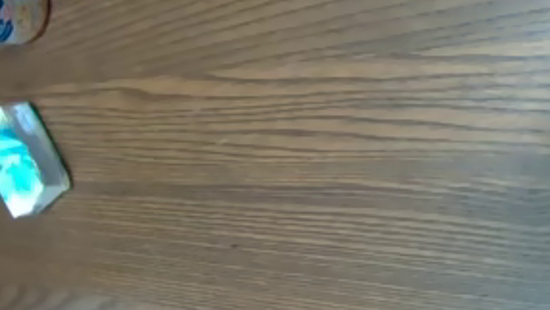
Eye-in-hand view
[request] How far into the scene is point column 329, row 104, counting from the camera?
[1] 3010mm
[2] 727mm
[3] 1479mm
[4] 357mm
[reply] 4
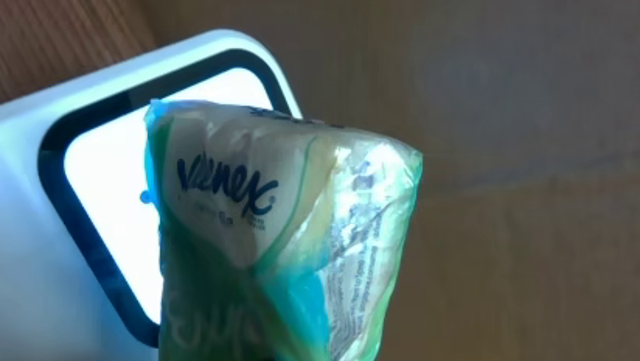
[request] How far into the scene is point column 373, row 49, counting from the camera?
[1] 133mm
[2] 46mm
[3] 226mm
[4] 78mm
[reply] 3
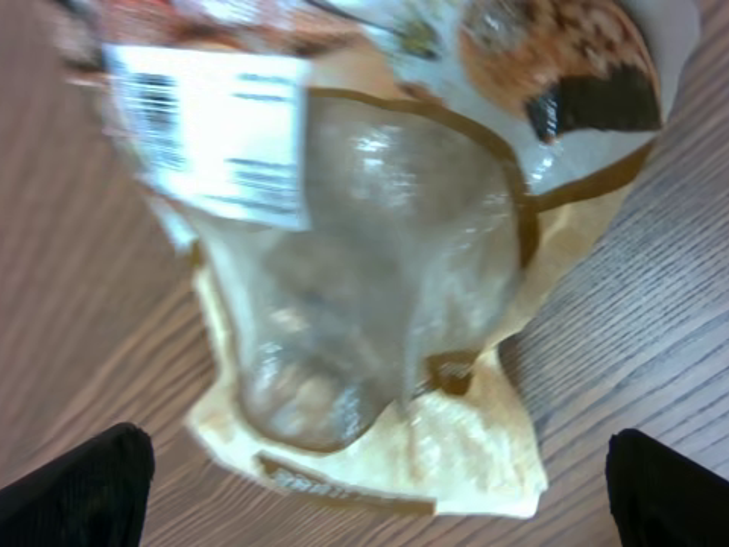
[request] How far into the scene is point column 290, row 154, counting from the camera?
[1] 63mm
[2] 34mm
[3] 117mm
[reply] 3
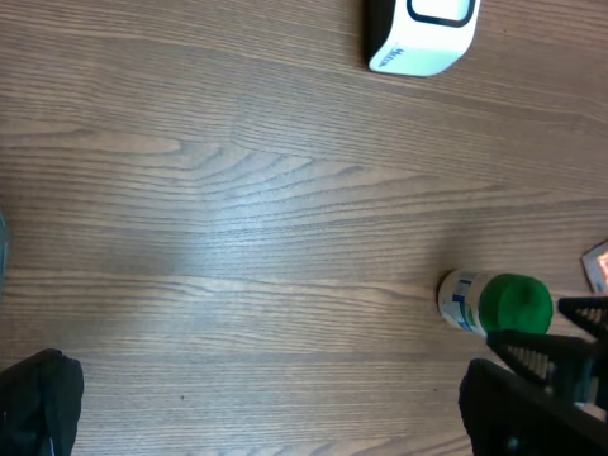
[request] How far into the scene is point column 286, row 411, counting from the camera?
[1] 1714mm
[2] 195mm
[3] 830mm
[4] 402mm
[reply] 4
